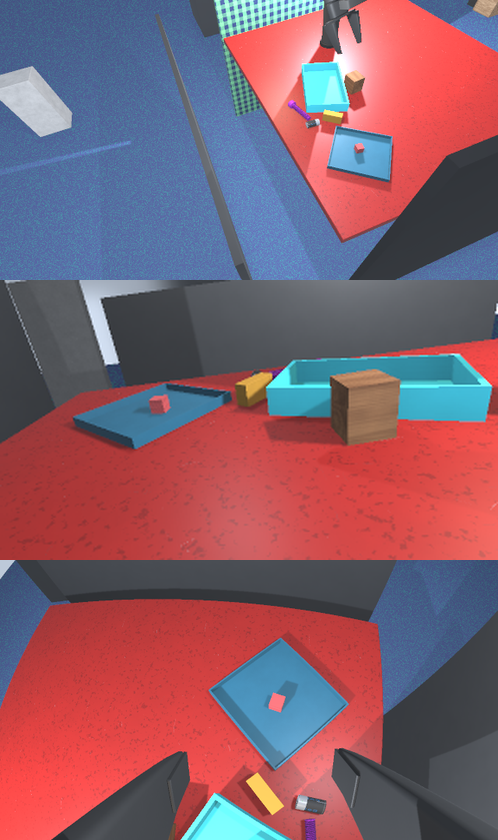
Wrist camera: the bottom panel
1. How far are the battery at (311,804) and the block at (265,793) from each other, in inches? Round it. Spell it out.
Three inches.
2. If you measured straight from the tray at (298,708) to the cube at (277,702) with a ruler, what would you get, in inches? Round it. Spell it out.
Two inches.
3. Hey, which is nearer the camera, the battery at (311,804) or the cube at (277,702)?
The battery.
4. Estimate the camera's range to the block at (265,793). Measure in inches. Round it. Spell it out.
Fifteen inches.
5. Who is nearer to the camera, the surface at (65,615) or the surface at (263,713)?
The surface at (263,713).
